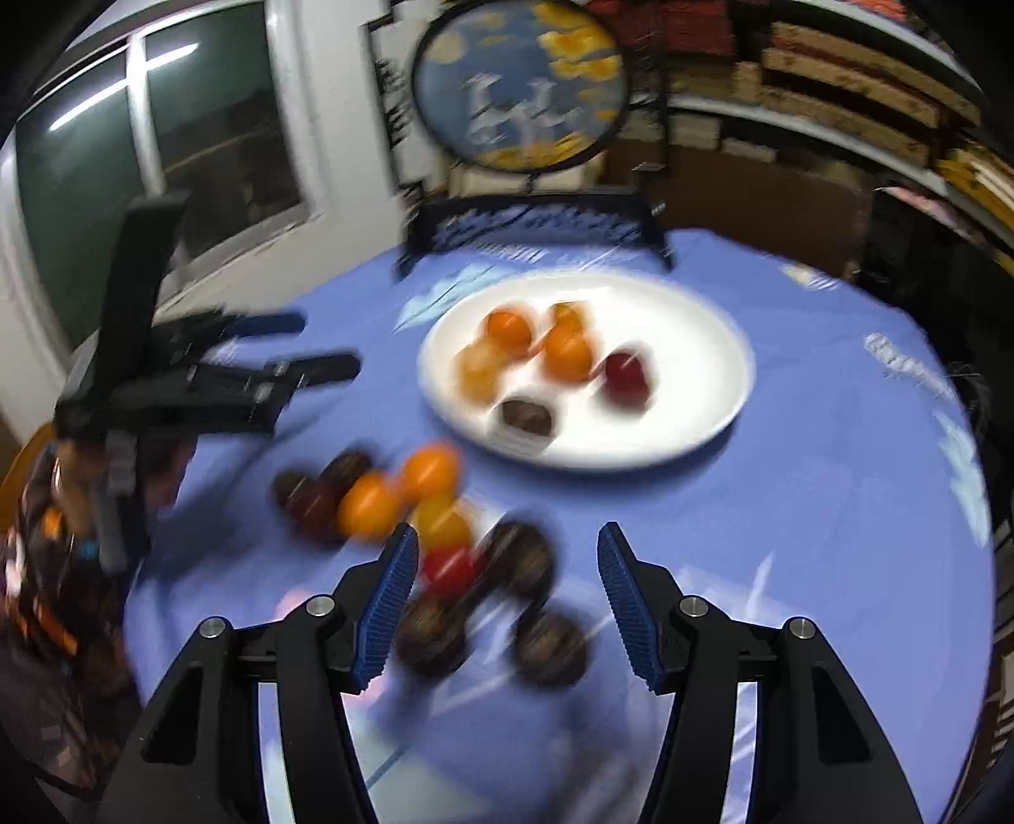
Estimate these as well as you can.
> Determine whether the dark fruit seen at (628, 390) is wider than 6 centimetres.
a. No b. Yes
a. No
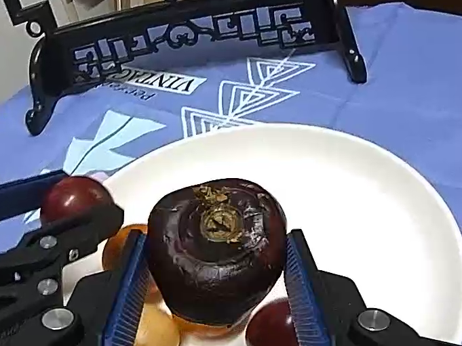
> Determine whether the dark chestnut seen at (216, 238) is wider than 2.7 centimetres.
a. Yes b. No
a. Yes
